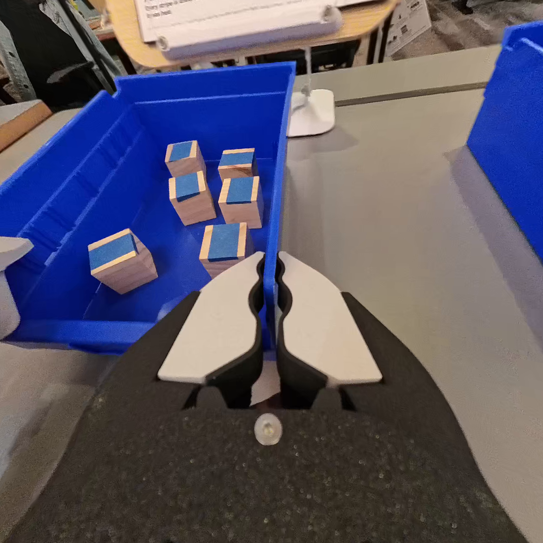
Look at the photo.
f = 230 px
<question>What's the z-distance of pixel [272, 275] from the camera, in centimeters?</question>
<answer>11.2 cm</answer>
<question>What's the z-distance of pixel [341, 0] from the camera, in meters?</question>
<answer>0.236 m</answer>
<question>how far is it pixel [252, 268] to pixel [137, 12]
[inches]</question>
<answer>15.1 in</answer>
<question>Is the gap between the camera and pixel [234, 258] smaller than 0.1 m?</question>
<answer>No</answer>
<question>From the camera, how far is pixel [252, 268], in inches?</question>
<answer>4.3 in</answer>
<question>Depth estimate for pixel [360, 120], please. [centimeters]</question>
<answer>36.2 cm</answer>
